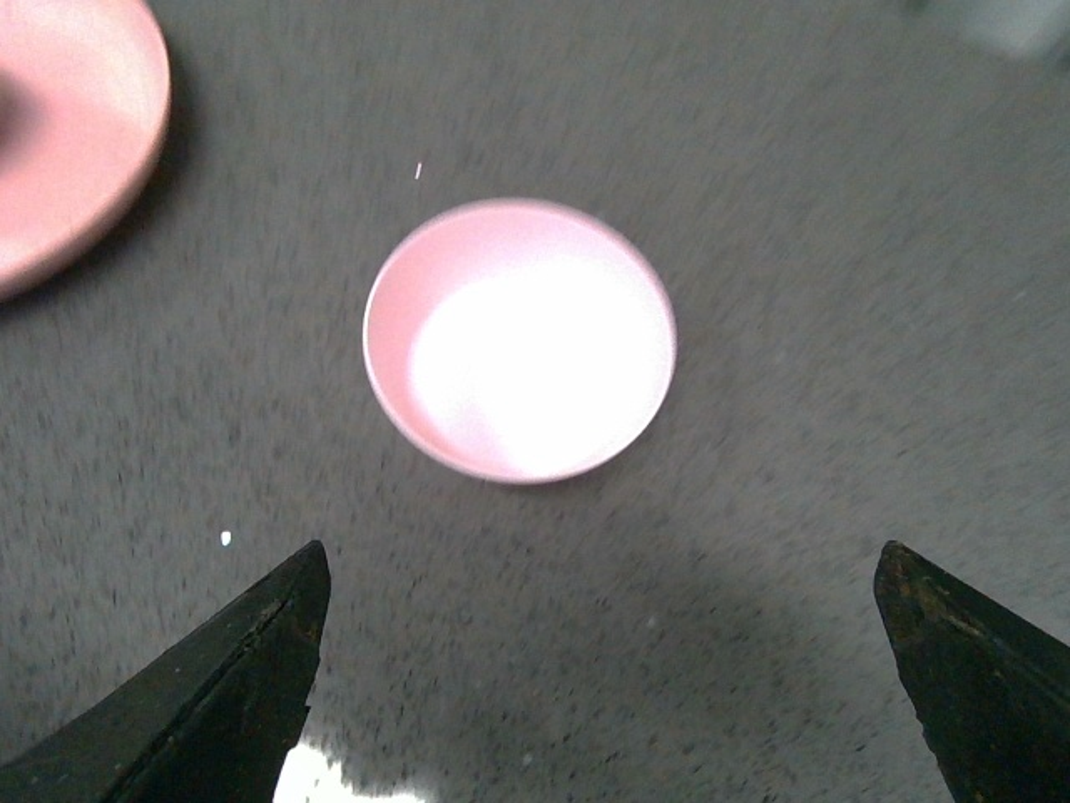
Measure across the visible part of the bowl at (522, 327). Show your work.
Physical size ≈ 12.2 cm
Opposite edges: (363, 341), (674, 341)
Size in the image = 674 − 363 = 311 px
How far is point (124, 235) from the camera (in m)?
0.303
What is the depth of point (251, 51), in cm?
35.5
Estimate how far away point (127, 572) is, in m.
0.252
